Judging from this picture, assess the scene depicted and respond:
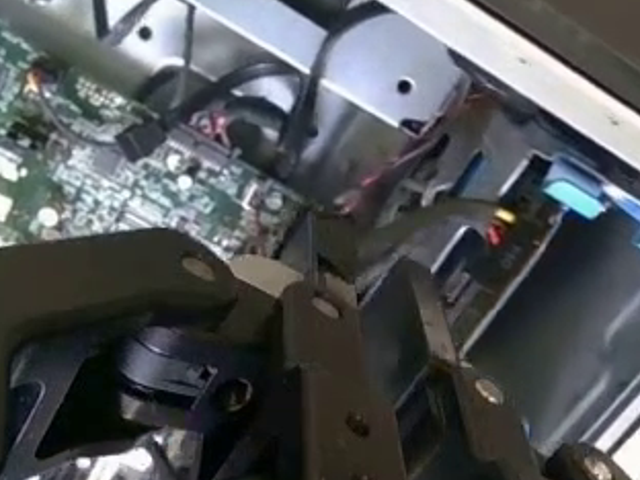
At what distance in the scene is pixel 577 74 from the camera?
7.73 inches

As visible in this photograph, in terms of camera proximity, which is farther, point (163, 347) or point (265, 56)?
point (265, 56)

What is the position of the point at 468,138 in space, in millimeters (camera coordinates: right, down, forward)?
(49, -33, 268)

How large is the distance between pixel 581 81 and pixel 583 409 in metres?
0.113

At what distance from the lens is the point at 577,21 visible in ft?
0.627

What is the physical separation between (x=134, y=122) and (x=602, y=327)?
0.684 feet

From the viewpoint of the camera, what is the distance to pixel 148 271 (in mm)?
105

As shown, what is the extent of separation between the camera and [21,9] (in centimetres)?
34.7

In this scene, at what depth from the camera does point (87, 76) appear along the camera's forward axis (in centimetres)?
34.8

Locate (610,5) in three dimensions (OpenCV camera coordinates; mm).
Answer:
(67, -54, 190)

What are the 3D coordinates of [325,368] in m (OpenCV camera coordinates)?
(0.001, 0.016, 0.102)

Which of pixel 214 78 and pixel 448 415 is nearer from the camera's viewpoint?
pixel 448 415

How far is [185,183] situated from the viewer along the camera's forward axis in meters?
0.353

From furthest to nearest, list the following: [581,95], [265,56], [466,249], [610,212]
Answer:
[265,56] > [610,212] > [466,249] > [581,95]

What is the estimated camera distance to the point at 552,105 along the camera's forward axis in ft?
0.652

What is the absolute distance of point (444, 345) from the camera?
0.426 feet

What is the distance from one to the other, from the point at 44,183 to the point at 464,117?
0.194 metres

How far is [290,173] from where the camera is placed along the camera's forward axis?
0.371 metres

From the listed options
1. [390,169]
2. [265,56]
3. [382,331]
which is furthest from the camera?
[265,56]

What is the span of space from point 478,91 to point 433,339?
15.7 cm

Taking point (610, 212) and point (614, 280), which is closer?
point (614, 280)

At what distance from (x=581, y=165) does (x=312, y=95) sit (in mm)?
90

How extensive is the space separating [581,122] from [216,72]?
0.192 m
